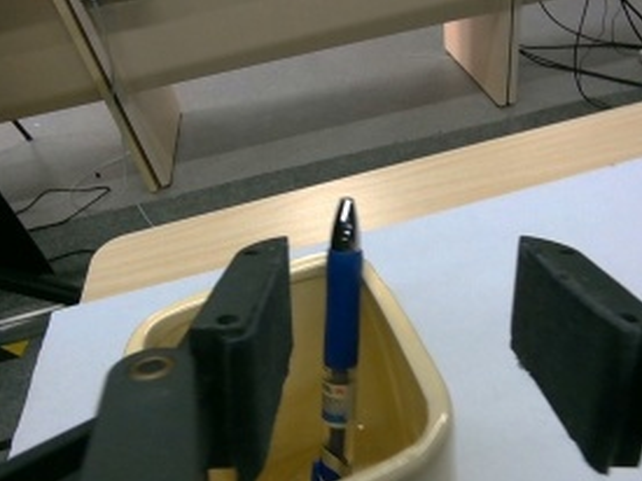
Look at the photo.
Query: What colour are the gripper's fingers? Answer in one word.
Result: Black
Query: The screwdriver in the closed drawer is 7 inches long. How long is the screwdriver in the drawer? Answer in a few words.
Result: 7 inches
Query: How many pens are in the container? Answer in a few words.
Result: One pen
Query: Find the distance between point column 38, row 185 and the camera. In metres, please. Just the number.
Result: 1.91
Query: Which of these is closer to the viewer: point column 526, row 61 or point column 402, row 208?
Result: point column 402, row 208
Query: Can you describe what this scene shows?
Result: A pen stands upright in a cream-coloured container, with dark gripper fingers on either side. The container is on a table with a light wood edge and a white covering. Behind it are a grey floor, wooden furniture and some loose black cables.
